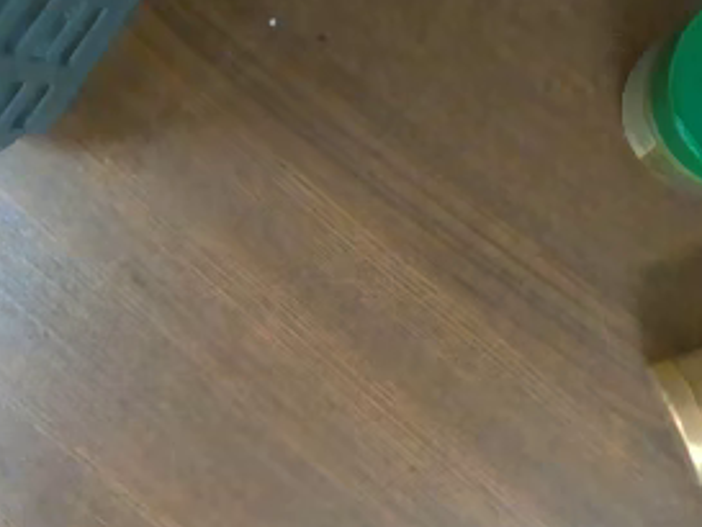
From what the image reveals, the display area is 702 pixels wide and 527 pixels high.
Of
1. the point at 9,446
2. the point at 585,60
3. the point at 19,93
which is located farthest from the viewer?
the point at 9,446

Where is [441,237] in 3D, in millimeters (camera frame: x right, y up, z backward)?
(38, 11, -352)

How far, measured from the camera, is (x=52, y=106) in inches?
13.51

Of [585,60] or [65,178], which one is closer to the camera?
[585,60]

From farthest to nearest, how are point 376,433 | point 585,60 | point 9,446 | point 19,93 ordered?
point 9,446 > point 376,433 > point 585,60 > point 19,93

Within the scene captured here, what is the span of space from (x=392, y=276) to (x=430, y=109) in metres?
0.072

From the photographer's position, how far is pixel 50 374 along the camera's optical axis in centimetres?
38.5

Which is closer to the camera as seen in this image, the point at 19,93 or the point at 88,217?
the point at 19,93

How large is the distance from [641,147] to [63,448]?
284 mm

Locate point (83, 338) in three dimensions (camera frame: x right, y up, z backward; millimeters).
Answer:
(-121, -34, -381)

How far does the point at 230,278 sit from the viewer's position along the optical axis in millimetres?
368

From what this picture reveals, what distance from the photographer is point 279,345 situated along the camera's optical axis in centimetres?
36.7

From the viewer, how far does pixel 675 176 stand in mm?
326

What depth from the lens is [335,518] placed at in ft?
1.211

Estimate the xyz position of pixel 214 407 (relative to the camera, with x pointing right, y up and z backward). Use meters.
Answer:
(-0.060, -0.063, -0.374)

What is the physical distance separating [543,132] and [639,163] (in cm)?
4.0

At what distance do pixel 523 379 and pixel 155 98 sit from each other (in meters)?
0.200

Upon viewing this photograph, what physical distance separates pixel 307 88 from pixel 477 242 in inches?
3.85

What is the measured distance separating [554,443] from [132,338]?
7.46 inches

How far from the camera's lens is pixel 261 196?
363mm

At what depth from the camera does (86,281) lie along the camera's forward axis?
0.379 metres

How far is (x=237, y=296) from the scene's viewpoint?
1.208ft
